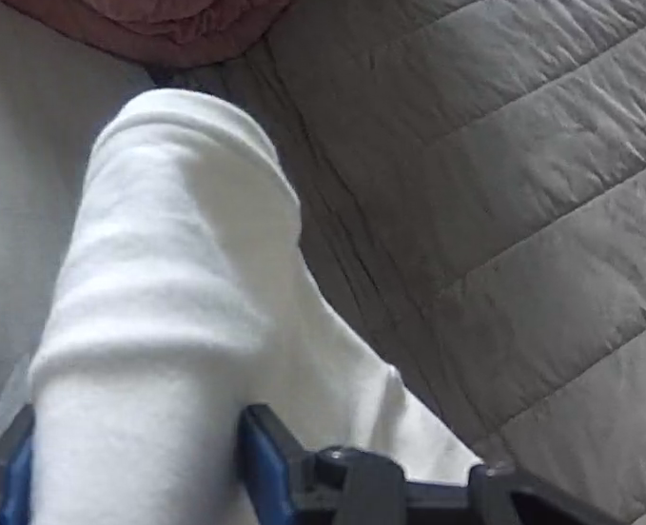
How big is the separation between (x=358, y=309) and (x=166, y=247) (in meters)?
0.557

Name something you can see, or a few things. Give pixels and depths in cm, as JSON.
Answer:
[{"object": "quilted grey headboard", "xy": [580, 116], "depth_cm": 72.4}, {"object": "folded white garment", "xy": [171, 287], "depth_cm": 14.8}]

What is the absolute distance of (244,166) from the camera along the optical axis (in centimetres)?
19.0

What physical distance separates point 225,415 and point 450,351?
0.548 m

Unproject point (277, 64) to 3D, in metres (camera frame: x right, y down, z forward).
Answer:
(-0.050, -0.240, 0.845)

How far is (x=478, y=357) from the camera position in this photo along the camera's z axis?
0.657 meters

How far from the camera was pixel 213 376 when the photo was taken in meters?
0.141

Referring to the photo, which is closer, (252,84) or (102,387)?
(102,387)

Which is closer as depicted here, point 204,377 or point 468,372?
point 204,377

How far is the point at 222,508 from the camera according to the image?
5.16 inches

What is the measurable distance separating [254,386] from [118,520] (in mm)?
47

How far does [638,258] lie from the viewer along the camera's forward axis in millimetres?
653

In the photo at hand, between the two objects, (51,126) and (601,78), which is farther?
(601,78)

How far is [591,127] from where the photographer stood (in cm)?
71.7

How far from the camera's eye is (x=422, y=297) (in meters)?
0.693

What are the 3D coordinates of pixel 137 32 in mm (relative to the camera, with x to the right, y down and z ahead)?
(-198, -256, 743)

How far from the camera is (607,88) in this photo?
0.730 meters

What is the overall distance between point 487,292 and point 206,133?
0.527 meters
